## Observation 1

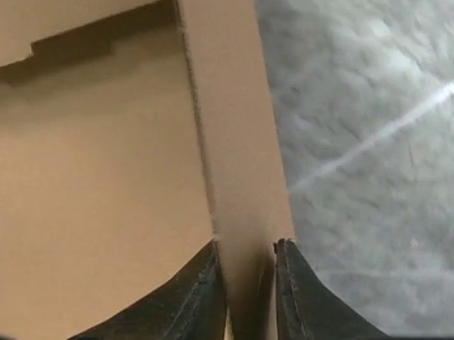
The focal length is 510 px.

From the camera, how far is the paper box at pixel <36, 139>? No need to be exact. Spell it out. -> Nine inches.
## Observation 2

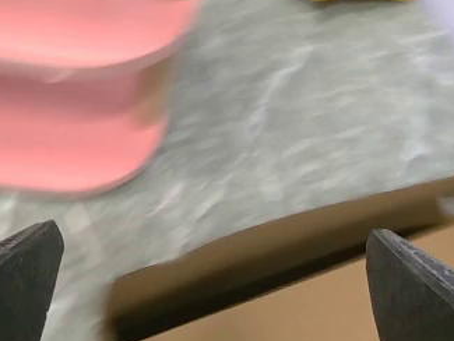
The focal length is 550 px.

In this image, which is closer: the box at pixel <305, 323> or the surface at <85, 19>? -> The box at pixel <305, 323>.
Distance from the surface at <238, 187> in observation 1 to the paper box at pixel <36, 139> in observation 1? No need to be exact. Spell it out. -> Five inches.
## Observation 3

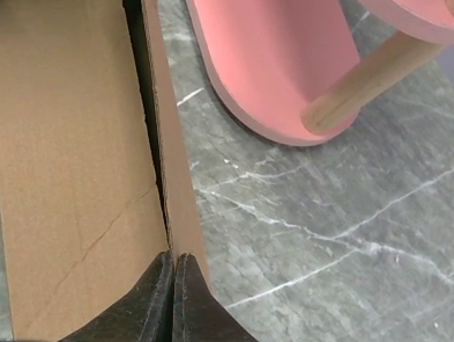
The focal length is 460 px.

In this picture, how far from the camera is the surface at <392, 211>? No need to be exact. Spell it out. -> Twenty inches.
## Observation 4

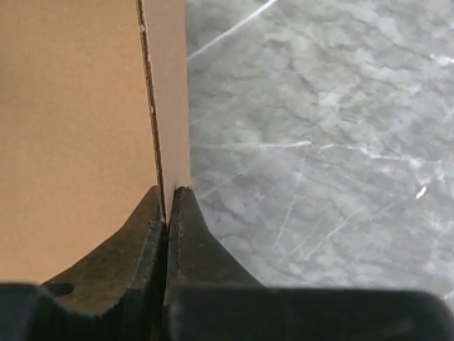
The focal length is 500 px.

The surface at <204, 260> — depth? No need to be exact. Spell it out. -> Four inches.
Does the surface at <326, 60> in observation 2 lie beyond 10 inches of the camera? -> Yep.
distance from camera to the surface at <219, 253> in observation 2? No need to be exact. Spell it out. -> Eleven inches.
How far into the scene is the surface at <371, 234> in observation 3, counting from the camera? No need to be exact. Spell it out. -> Nineteen inches.
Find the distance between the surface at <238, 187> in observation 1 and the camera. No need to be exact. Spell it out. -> Five inches.
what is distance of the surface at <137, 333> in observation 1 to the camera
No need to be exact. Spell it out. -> Three inches.
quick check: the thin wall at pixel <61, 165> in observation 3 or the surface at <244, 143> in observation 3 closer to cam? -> The thin wall at pixel <61, 165> in observation 3.
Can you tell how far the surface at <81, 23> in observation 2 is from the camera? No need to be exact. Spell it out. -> Fourteen inches.
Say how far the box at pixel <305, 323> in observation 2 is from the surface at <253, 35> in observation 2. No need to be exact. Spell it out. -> Eighteen inches.
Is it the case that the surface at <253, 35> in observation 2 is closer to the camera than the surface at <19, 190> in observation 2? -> Nope.
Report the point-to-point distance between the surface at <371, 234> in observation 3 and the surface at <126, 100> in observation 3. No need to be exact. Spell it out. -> Fourteen inches.
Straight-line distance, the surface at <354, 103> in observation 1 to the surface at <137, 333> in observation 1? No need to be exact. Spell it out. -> Seven inches.
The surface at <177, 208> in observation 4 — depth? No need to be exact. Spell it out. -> Five inches.
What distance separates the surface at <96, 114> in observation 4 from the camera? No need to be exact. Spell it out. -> Seven inches.
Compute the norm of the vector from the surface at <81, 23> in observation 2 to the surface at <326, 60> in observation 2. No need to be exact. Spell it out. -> Sixteen inches.
